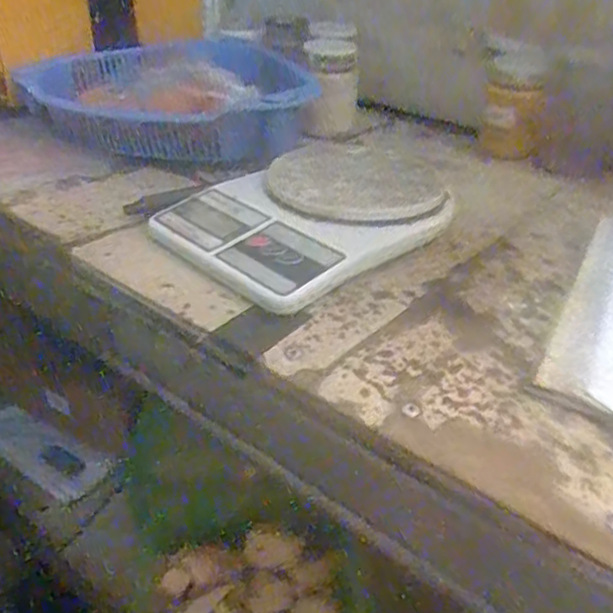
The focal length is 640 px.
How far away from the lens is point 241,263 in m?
0.411

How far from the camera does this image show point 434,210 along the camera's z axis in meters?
0.475

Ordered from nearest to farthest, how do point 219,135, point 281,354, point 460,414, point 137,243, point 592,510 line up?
point 592,510 → point 460,414 → point 281,354 → point 137,243 → point 219,135

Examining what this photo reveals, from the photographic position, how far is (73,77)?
68.5 centimetres

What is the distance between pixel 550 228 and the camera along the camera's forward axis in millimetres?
500

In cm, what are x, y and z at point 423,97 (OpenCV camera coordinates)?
(12.9, -22.9, 69.7)

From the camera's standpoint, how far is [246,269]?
0.408 m

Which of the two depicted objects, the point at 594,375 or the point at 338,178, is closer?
the point at 594,375

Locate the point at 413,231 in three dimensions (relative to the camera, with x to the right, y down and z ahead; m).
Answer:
(0.076, -0.053, 0.453)

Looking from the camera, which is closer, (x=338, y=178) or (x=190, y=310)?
(x=190, y=310)

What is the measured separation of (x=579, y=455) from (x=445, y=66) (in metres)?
0.505

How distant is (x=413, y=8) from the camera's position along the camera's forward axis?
669 millimetres

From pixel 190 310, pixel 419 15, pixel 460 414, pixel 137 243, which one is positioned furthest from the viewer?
pixel 419 15

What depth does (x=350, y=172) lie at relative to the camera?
0.479 meters

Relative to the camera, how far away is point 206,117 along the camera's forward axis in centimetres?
55.2

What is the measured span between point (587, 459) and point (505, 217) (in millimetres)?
252

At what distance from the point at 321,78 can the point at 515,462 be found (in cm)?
41.3

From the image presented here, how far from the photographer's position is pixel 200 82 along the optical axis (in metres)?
0.529

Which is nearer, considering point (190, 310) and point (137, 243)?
point (190, 310)

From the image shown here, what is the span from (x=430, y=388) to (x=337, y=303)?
8.7cm

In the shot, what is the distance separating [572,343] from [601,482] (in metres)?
0.093

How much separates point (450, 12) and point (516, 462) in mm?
536

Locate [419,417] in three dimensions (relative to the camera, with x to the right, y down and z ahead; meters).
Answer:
(0.055, 0.054, 0.310)
